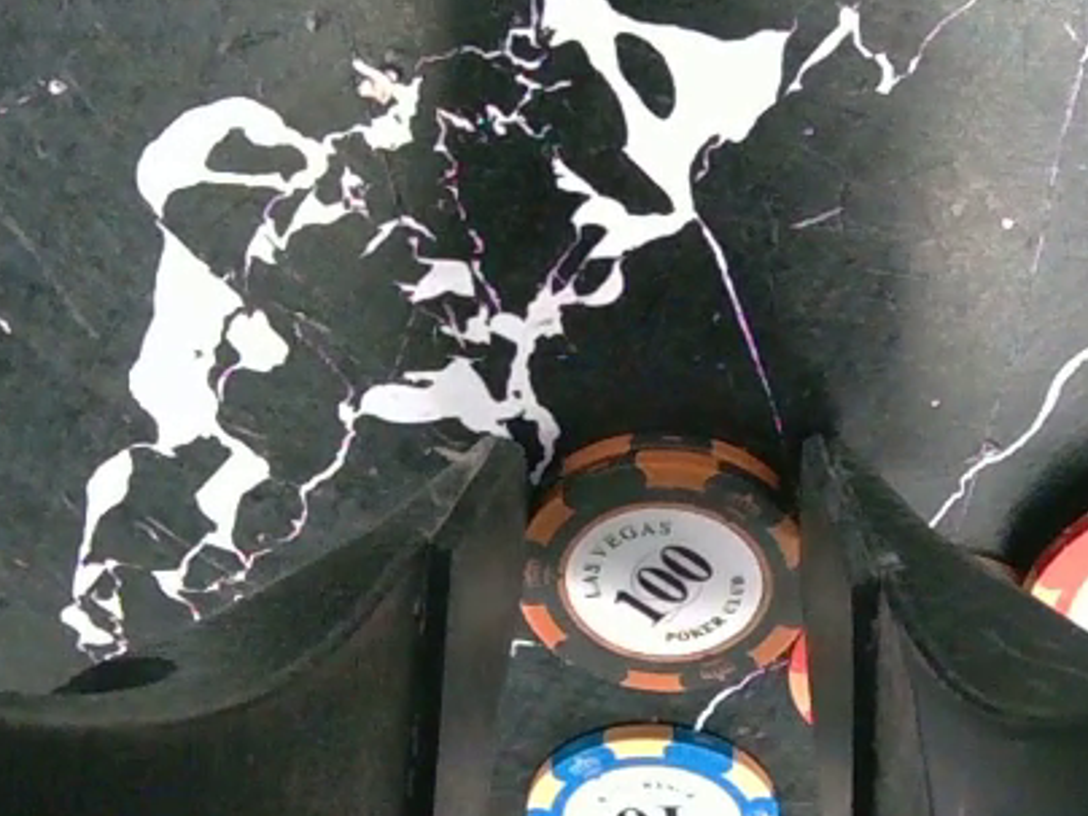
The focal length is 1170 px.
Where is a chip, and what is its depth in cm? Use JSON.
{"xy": [647, 798], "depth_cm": 18.1}
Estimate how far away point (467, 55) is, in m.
0.124
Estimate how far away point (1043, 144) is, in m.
0.129
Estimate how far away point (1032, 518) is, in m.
0.156
